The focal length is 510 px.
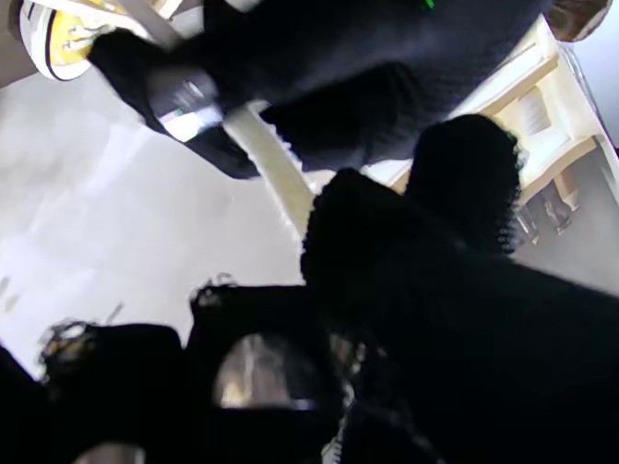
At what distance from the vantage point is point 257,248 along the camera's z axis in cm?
68.0

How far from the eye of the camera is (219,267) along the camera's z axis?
63.5 cm

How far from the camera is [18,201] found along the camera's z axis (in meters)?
0.48

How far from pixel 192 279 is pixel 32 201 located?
210 mm

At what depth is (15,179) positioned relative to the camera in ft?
1.59

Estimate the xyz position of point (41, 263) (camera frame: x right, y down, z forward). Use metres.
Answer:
(-0.283, 0.033, 0.489)

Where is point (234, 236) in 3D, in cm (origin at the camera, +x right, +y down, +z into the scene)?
(-10.0, 0.6, 66.1)

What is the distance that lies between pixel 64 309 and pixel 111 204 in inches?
5.32

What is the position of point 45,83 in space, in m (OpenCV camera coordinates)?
(-0.298, -0.171, 0.530)

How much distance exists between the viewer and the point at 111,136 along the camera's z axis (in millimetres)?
580

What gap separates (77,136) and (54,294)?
0.19 meters

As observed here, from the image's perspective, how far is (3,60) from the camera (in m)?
0.38

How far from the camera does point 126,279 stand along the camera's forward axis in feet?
1.81

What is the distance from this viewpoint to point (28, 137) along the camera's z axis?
50.3 centimetres

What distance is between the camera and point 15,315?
18.16 inches
